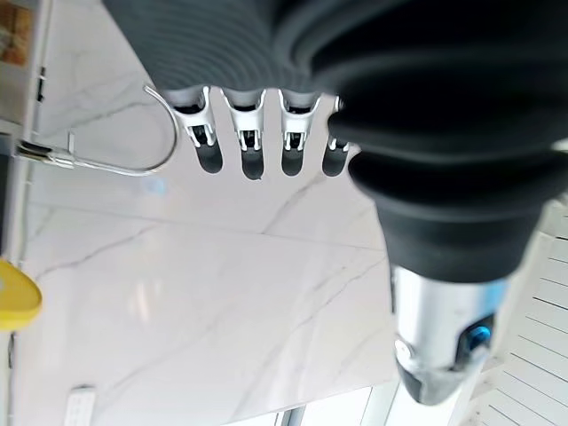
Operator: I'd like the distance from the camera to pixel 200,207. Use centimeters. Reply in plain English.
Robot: Approximately 89.1cm.
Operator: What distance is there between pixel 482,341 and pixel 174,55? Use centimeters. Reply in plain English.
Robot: Straight line: 12.8cm.
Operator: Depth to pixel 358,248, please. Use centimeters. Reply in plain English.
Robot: Roughly 130.4cm from the viewpoint.
